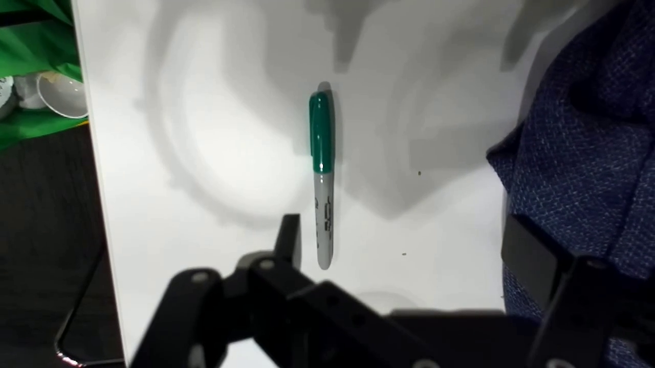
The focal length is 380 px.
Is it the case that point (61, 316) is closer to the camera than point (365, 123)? Nope
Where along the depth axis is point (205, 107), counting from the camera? Roughly 0.226 m.
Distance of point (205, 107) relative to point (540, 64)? Best guess: 0.202 m.
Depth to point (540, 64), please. The depth is 0.224 m.
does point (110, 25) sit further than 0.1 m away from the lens Yep
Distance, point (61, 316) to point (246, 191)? Approximately 1.492 m.
